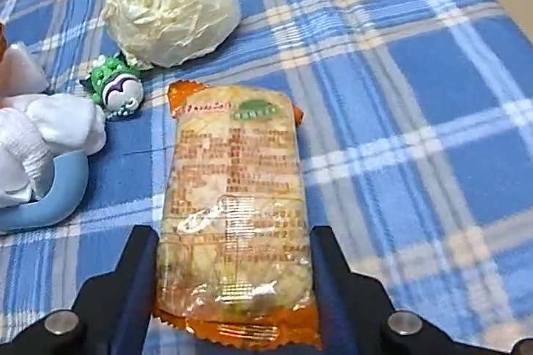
Query: Would the left-right distance between the white socks near [15, 150] and the snack packet near [237, 202] start shrinking if the white socks near [15, 150] rolled toward the left of the picture?
Result: no
Query: Wiping the photo from its left edge toward its right edge, which gets reached sooner, the snack packet near [237, 202] or the white socks near [15, 150]?
Result: the white socks
Query: If this were one lens of a stereo pair, which would show the smaller disparity between left and right images: the snack packet near [237, 202] or the small green toy near [119, 88]?
Result: the small green toy
Query: If a scanner read this picture from top to bottom, which of the snack packet near [237, 202] or the small green toy near [119, 88] would get scanned first?
Result: the small green toy
